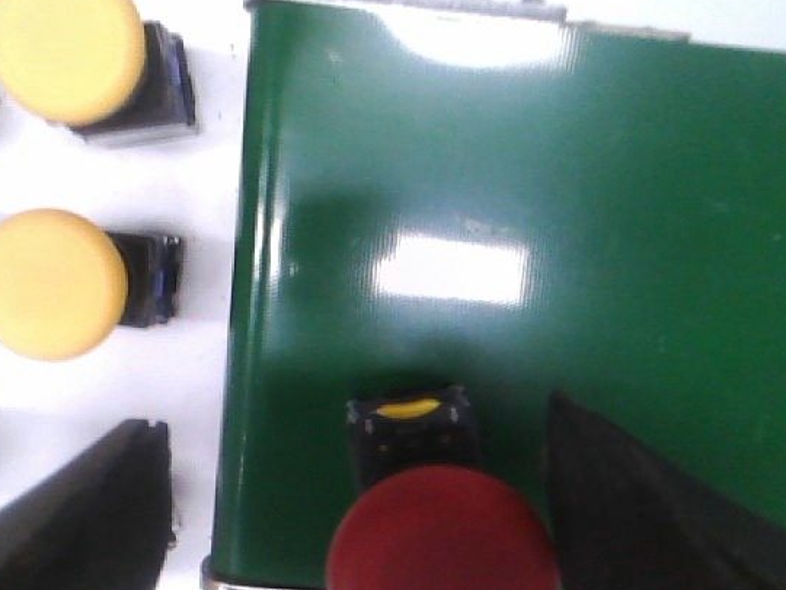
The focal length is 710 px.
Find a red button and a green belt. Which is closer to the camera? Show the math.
Red button: at (441, 571), depth: about 11.7 cm
Green belt: at (543, 200), depth: about 18.6 cm
Depths: 11.7 < 18.6
Closer: red button
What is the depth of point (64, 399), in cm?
26.0
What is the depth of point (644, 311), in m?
0.189
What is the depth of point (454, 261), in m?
0.187
